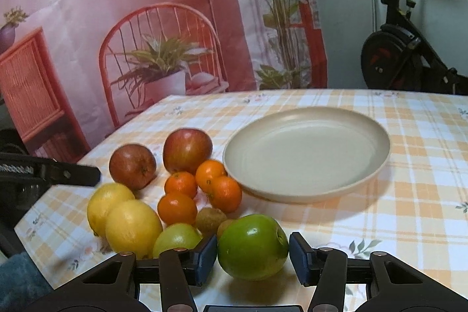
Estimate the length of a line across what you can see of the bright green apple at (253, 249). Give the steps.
Physical size ≈ 3.8 cm
Edge pixels: (253, 214), (253, 280)
Size in the image = 280 - 214 = 66 px
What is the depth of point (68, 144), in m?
0.617
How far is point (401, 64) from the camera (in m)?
1.001
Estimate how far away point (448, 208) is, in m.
0.178
